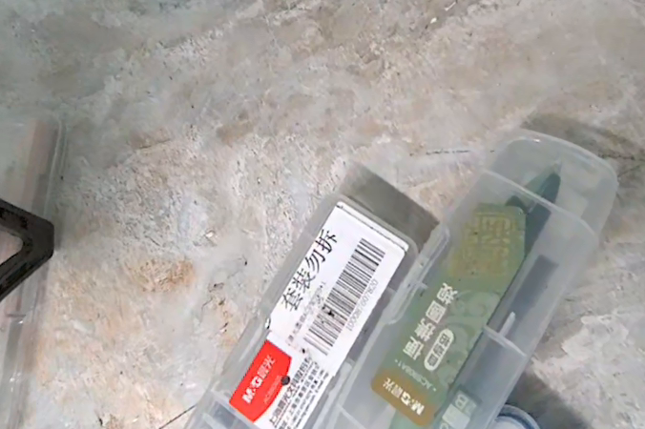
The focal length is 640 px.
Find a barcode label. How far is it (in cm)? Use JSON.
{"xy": [333, 295], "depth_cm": 22.9}
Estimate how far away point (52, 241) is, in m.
0.28
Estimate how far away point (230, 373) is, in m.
0.23
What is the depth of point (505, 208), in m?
0.22
